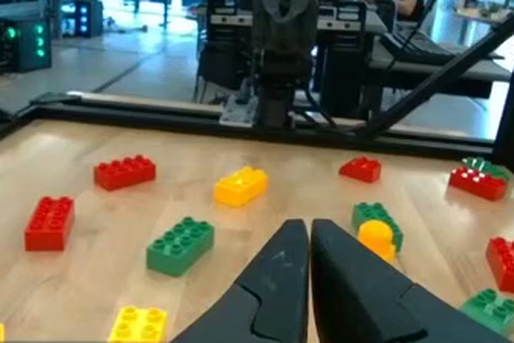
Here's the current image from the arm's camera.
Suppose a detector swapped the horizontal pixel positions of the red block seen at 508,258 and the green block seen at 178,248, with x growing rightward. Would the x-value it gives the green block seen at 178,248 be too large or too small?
Too large.
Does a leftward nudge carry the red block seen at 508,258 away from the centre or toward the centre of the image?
Toward the centre.
